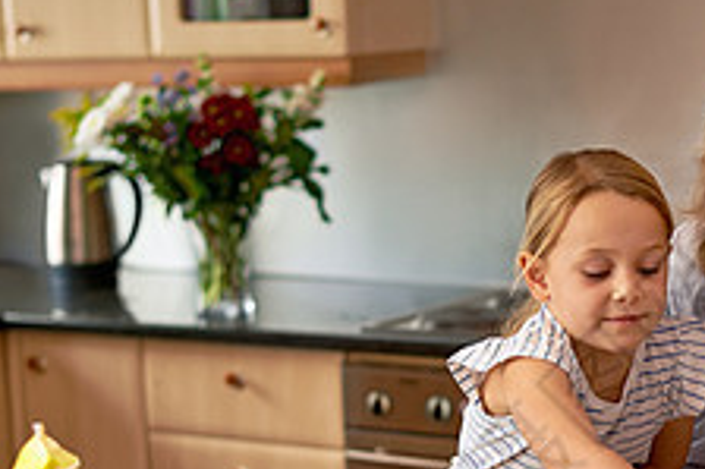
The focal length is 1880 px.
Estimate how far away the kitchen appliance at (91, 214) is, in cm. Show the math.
Edge pixels: (90, 159), (90, 283)
Real span ≈ 28.8 cm
Apparent span = 283 − 159 = 124 px
Depth = focal length × real span / apparent span = 1880 × 28.8 / 124 = 436.6 cm
